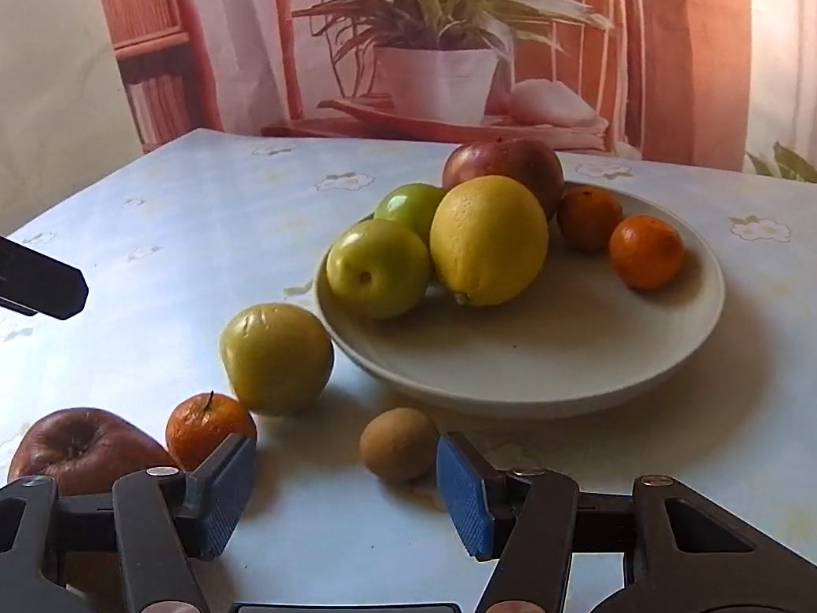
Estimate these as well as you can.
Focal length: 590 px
what is distance of the cream plate seen at (529, 363) to the camera
No need to be exact. Write numbers in words.
=> Twenty-four centimetres
camera to the loose green apple seen at (278, 359) distance pls
No need to be exact. Write numbers in words.
=> Twenty-three centimetres
Tell me the width of the lemon seen at (490, 239) in the real world. No need to be exact. Write numbers in words.
=> Six centimetres
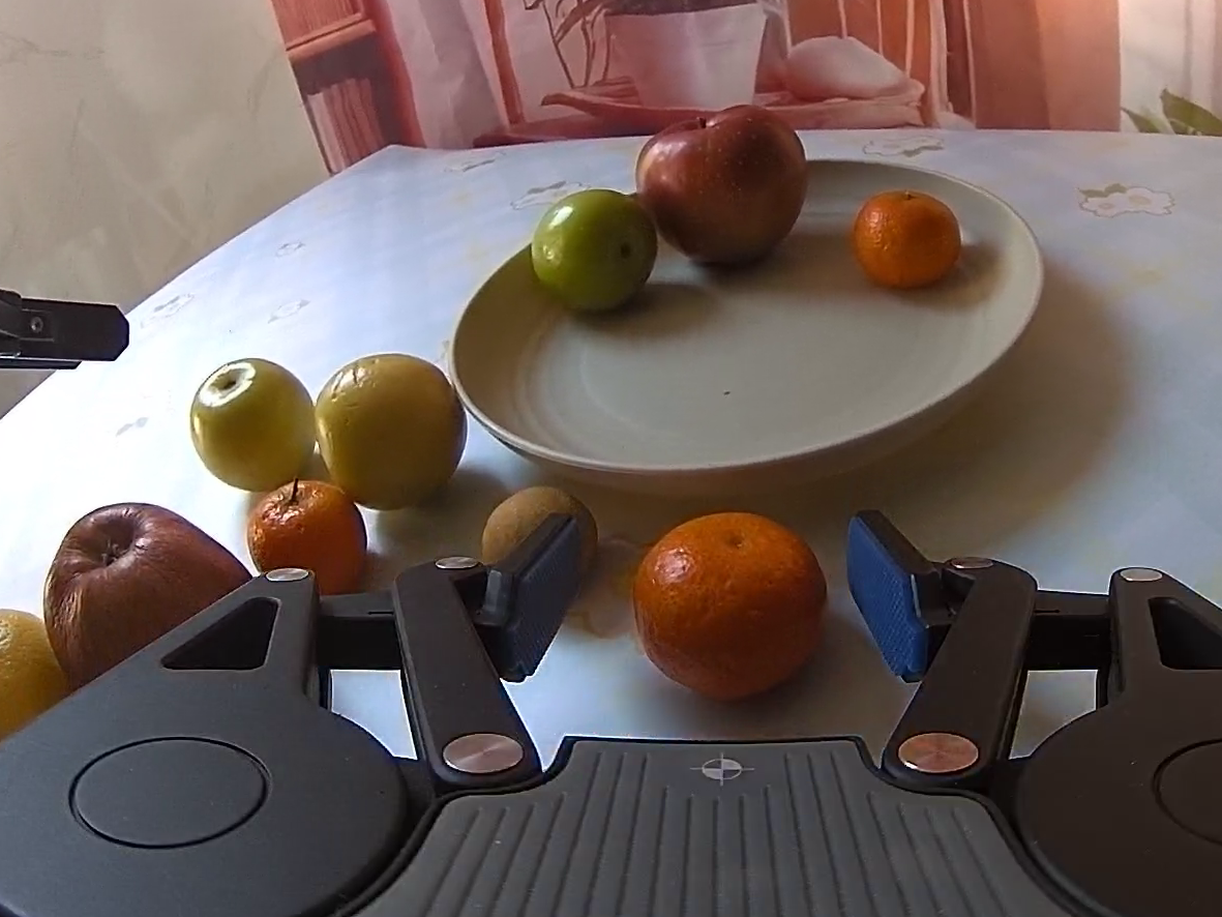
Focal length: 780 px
what is distance of the big orange seen at (731, 604) to the camera
No need to be exact. Write numbers in words.
=> Fourteen centimetres
camera to the plate seen at (748, 388) distance pls
No need to be exact. Write numbers in words.
=> Twenty-four centimetres
Tell me the width of the green apple seen at (594, 248) in the real world. No need to be exact. Write numbers in words.
=> Five centimetres
